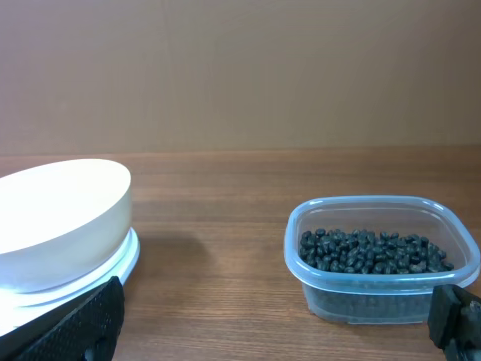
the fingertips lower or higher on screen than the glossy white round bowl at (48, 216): Lower.
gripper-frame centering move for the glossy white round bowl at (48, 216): Left 27.2 centimeters, down 12.2 centimeters.
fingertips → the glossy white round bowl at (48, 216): 38.8 centimeters.
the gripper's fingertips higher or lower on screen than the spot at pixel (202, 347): Higher.
